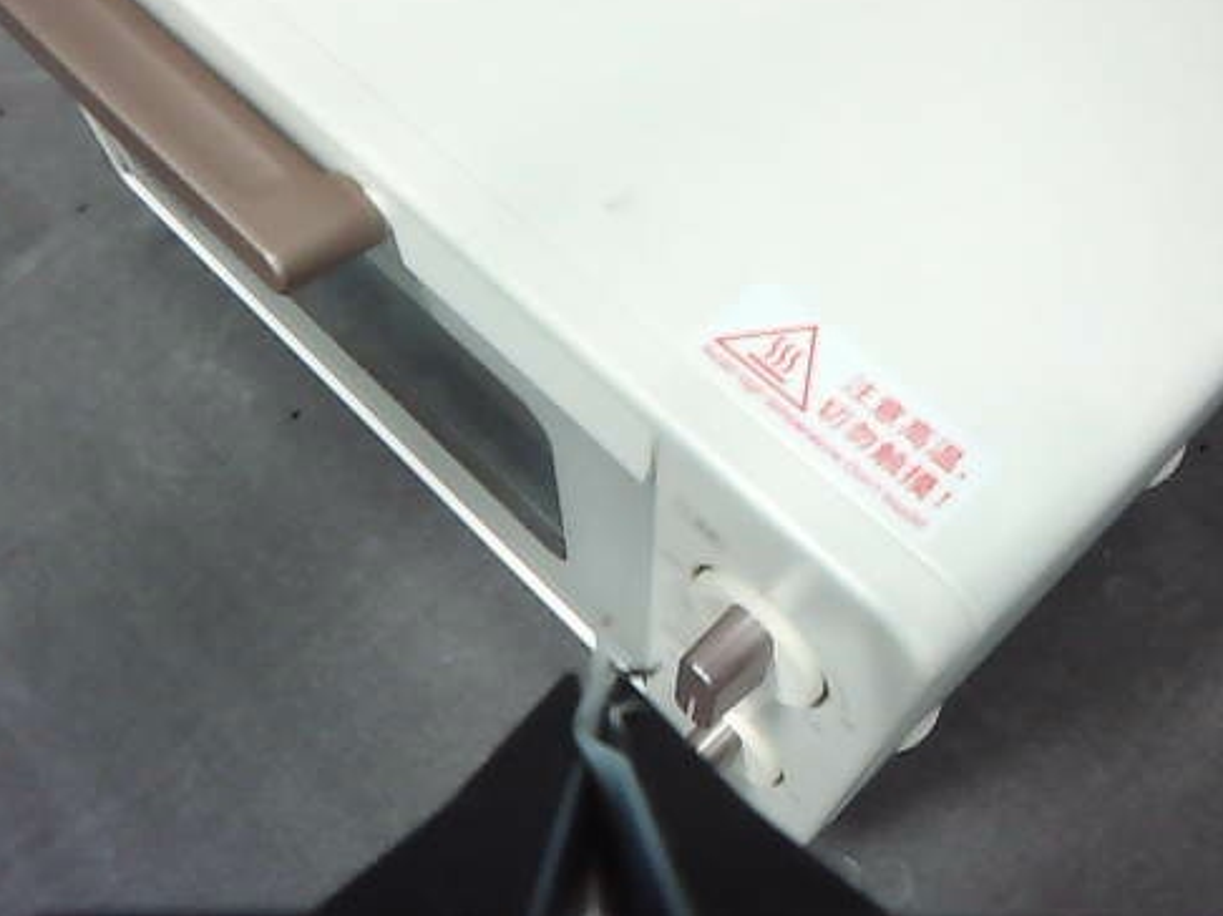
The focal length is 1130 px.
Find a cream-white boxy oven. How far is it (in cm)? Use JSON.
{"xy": [806, 240], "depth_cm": 21.2}
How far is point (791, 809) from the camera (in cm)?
29.5
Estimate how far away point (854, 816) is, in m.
0.365
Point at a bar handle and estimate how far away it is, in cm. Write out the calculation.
Location: (295, 220)
Edge pixels: (124, 145), (200, 60)
Apparent size = sqrt((200 - 124)**2 + (145 - 60)**2) = 114 px
Actual size ~ 2.6 cm
Distance from the camera = focal length * actual size / apparent size = 1130 * 2.6 / 114 = 25.8 cm
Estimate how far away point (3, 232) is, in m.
0.479
